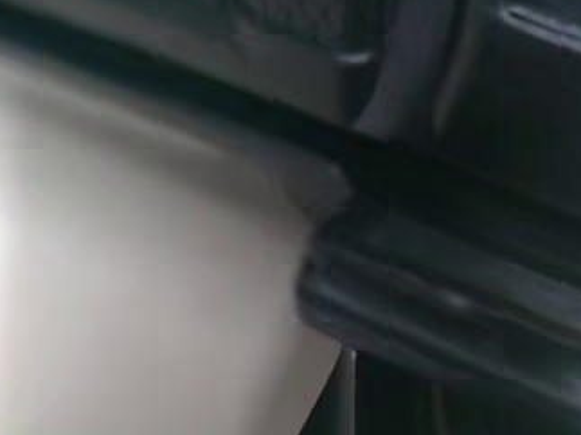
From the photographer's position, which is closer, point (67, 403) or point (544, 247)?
point (544, 247)

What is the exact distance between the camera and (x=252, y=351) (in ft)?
0.288

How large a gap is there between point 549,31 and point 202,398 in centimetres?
6.2

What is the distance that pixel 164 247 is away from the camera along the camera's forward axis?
0.297 ft

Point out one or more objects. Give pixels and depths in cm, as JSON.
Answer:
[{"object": "latch", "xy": [486, 306], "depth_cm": 5.5}]

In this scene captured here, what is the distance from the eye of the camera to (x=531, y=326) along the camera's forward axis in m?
0.055

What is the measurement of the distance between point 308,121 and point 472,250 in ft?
0.056

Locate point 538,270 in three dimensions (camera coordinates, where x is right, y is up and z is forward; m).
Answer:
(0.020, -0.004, 0.054)

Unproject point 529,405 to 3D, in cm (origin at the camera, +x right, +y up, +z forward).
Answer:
(2.0, -1.6, 5.6)

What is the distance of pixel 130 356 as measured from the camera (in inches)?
3.53

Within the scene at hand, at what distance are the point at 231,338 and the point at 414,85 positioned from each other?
0.047 metres

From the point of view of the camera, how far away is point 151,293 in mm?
90

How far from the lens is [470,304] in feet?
0.182

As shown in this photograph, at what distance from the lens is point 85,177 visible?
0.303 feet

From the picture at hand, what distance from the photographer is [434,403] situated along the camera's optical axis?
2.47 inches

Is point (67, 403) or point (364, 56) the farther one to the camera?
point (67, 403)
